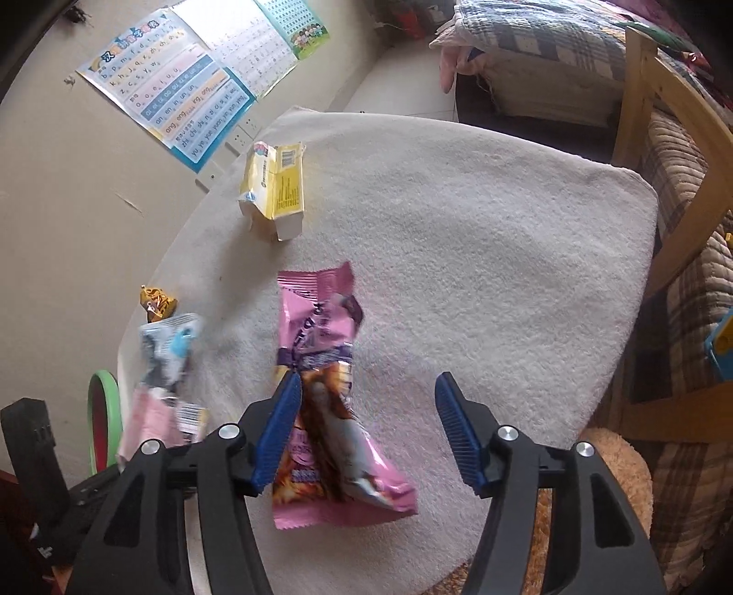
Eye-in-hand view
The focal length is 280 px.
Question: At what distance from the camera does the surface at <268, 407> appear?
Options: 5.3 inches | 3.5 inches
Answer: 3.5 inches

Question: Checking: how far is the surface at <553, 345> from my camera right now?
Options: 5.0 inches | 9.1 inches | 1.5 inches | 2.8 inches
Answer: 5.0 inches

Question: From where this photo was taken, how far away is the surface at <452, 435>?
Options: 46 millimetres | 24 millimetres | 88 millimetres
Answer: 88 millimetres

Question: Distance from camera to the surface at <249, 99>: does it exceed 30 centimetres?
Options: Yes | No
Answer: Yes

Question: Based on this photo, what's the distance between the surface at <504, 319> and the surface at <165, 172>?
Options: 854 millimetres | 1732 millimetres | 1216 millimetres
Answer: 854 millimetres

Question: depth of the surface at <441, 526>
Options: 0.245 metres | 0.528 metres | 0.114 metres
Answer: 0.114 metres

